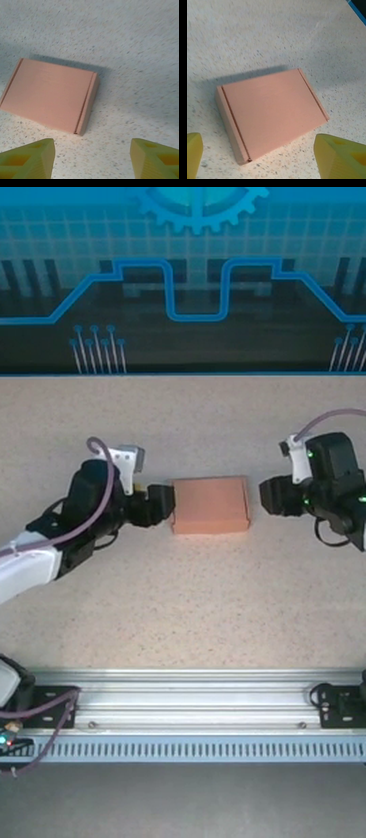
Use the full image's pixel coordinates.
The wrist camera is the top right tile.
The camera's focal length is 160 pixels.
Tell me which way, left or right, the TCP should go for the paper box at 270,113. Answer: Right
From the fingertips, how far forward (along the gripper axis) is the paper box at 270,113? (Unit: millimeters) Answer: Roughly 111mm
